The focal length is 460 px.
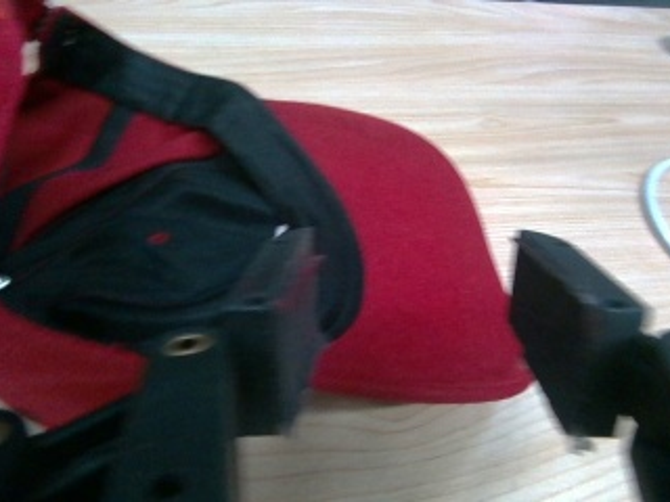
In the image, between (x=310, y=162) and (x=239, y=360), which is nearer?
(x=239, y=360)

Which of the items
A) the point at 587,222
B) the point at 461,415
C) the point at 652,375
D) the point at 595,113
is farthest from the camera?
the point at 595,113

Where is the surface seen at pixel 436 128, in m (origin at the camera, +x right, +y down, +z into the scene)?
(0.069, -0.082, 0.301)

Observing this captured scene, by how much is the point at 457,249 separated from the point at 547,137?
0.14 metres

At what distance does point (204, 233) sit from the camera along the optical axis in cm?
22.5

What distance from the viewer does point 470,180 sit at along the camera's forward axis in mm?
272

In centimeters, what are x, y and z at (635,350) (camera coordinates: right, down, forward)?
(4.9, 1.6, 7.0)

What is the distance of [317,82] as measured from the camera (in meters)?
0.32

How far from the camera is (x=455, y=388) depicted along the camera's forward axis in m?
0.18

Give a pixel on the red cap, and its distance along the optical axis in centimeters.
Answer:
(390, 241), 22.6 centimeters

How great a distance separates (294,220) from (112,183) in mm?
94

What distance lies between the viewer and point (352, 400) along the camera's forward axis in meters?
0.19

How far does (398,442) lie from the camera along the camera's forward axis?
0.579ft

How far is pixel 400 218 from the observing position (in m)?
0.23

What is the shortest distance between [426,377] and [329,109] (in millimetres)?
180

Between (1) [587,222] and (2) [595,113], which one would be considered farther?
(2) [595,113]

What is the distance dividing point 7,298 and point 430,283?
0.591ft

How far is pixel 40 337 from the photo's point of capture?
0.18m
